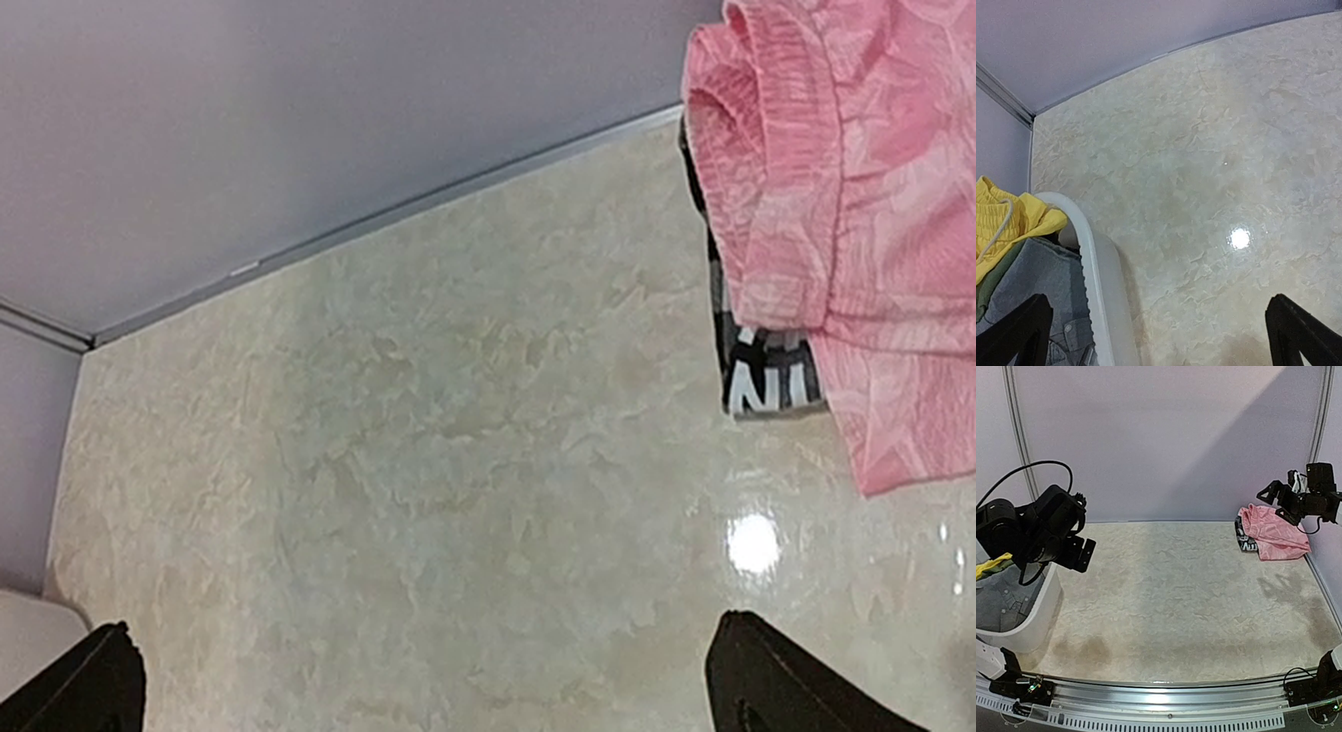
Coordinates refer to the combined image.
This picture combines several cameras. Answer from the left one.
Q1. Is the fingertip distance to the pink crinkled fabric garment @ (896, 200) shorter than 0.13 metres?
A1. no

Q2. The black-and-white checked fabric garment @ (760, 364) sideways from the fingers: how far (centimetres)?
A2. right: 16.7 centimetres

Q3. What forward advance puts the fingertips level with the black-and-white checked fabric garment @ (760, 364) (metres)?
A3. 0.204 metres

